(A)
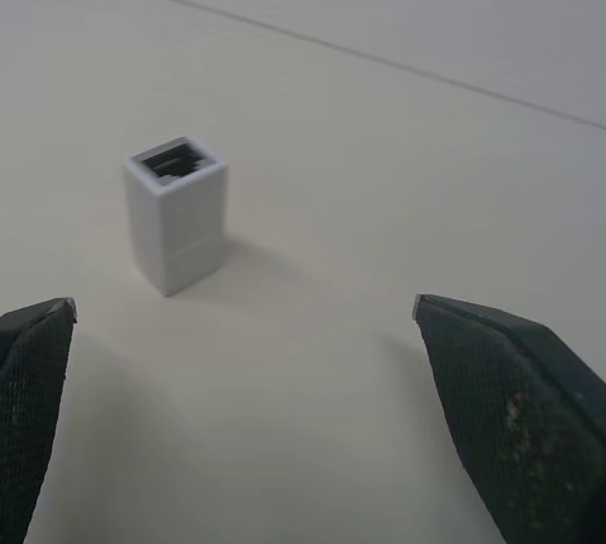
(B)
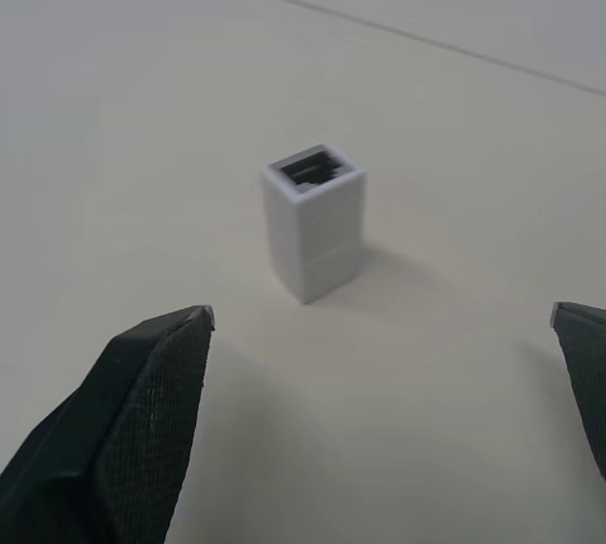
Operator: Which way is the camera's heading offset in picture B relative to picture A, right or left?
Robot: left
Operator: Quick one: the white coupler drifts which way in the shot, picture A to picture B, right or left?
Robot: right
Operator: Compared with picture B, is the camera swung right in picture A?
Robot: yes
